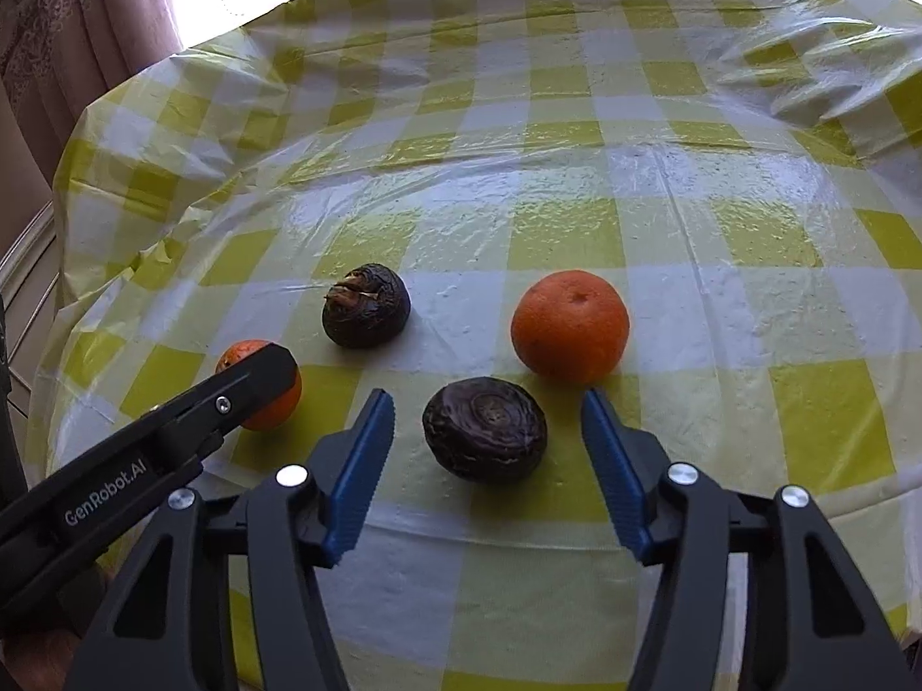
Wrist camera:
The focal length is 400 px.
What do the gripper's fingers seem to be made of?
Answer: They seem to be made mostly of hard black plastic or metal, with blue pads at the tips.
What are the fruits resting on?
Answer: A shiny yellow-green and white checked tablecloth
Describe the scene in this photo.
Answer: A black gripper with blue-padded fingers reaches over a table, with a dark, wrinkled fruit between its fingertips. Another dark, shriveled fruit and an orange citrus-like fruit lie further back, and a second orange item is partly hidden behind a black arm on the left. A curtain and a bright patch of light can be seen in the upper left.
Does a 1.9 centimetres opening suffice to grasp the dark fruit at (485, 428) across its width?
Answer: No
